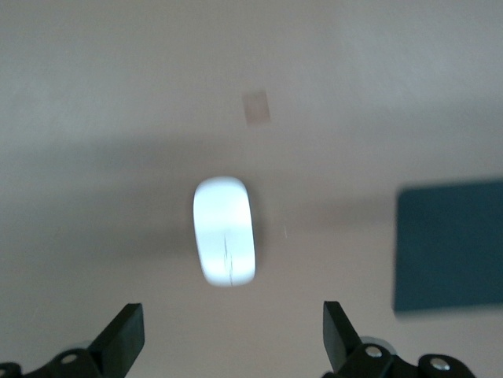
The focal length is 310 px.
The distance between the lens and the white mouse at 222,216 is 31.8 cm.
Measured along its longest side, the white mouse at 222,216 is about 12.3 cm.
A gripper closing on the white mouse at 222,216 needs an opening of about 5.9 cm.
